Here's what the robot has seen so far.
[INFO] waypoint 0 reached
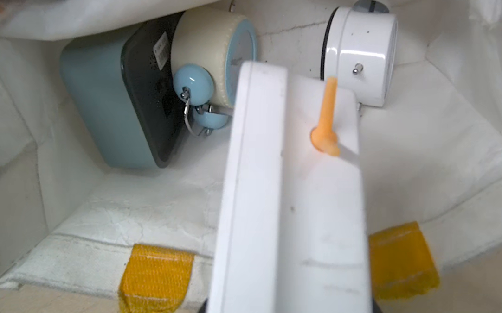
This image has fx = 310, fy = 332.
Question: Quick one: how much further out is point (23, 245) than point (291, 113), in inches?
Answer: 4 inches

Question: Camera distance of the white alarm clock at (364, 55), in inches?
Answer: 9 inches

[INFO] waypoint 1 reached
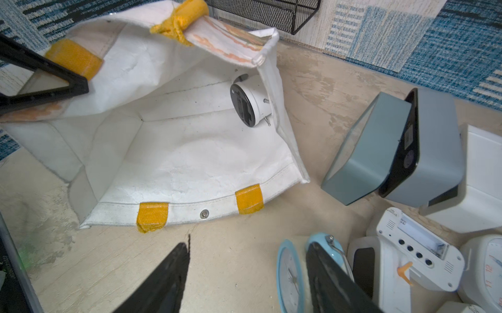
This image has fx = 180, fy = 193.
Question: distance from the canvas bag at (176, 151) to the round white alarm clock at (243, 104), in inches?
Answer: 6 inches

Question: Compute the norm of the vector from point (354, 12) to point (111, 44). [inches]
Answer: 20 inches

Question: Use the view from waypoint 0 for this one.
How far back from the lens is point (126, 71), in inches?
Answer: 8 inches

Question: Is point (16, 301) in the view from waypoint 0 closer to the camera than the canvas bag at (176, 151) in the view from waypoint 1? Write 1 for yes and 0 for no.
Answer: 1

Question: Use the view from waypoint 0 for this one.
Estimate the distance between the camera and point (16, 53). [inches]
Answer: 7 inches

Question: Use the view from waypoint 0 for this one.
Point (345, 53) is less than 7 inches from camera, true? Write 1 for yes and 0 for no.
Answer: 0

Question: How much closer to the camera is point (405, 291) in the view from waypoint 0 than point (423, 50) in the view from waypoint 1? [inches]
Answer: 9 inches

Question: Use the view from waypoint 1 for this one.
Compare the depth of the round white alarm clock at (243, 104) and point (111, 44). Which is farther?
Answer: the round white alarm clock at (243, 104)

